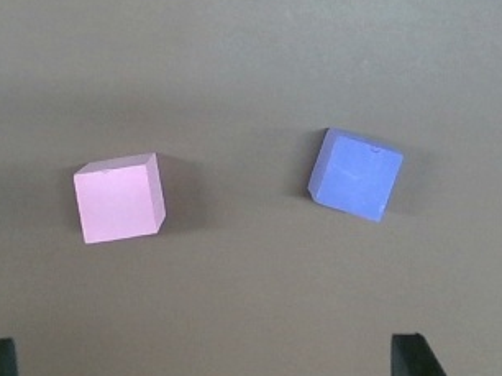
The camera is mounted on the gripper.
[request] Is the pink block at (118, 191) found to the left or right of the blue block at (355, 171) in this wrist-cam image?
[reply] Left
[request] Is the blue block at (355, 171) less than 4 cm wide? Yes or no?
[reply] No
